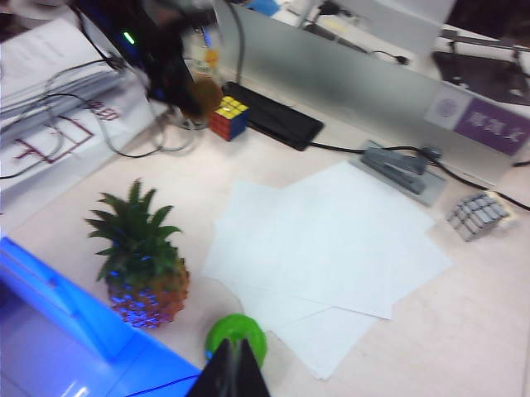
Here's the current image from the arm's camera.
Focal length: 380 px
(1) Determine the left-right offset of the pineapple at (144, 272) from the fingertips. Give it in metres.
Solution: From here, 0.141 m to the left.
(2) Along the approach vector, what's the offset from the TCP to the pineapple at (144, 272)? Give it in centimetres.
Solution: 26.2 cm from the fingertips.
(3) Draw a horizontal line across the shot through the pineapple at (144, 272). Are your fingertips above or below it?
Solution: The fingertips appear below the pineapple at (144, 272) in the shot.
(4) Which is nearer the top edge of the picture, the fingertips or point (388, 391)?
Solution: The fingertips are closer to the top edge than point (388, 391).
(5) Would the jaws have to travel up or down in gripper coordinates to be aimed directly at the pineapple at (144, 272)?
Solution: It's down.
